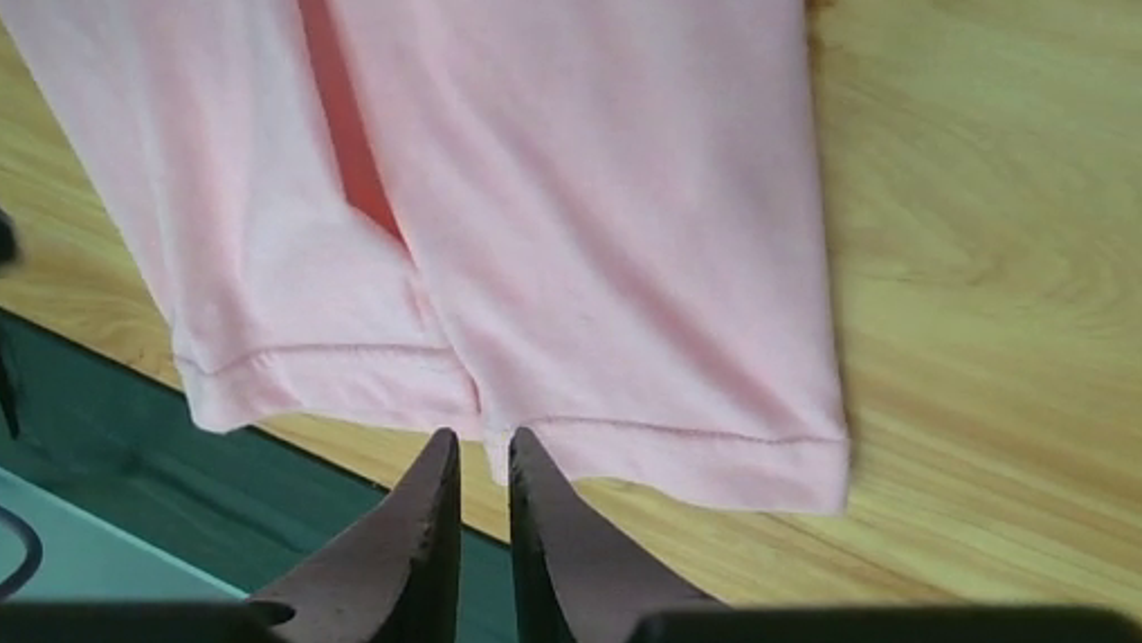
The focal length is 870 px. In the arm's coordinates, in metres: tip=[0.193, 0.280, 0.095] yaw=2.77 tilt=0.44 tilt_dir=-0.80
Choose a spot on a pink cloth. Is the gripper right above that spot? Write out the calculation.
Pink cloth: pixel (423, 84)
Where the gripper would land: (622, 217)
Gap right in the image ≈ -0.051 m
Gap up in the image ≈ 0.025 m
Image right, in the arm's axes = (cos(yaw), sin(yaw)) = (cos(2.77), sin(2.77)) = (-0.932, 0.363)
Image up, in the arm's axes = (-sin(yaw), cos(yaw)) = (-0.363, -0.932)
Move = gap right × image right + gap up × image up = -0.051 × (-0.932, 0.363) + 0.025 × (-0.363, -0.932) = (0.038, -0.042) m
Target = tip + move = (0.193, 0.280) + (0.038, -0.042) = (0.231, 0.238) m
Distance to move = √(0.038² + (-0.042)²) = 0.057 m
Lined up (within 0.02 m)? 0.057 ≥ 0.02, so no
